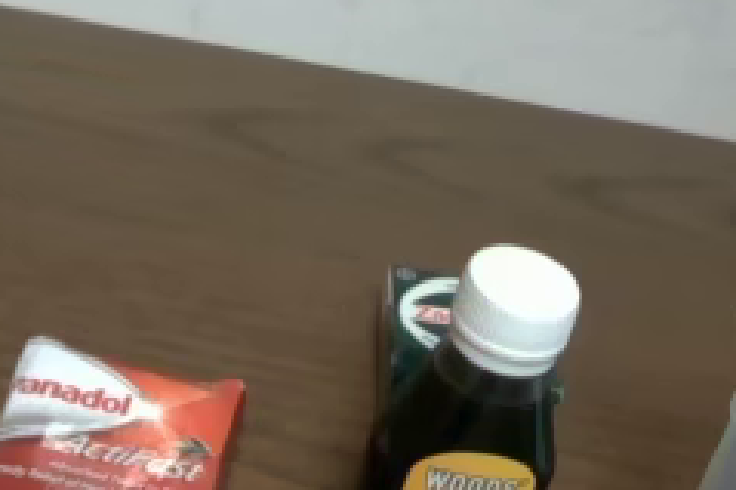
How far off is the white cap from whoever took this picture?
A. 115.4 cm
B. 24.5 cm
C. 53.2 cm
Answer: B.
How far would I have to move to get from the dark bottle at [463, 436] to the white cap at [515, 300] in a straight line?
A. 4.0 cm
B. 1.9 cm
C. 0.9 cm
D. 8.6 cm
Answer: A.
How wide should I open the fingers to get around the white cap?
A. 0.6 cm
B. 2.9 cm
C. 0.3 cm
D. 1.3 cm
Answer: B.
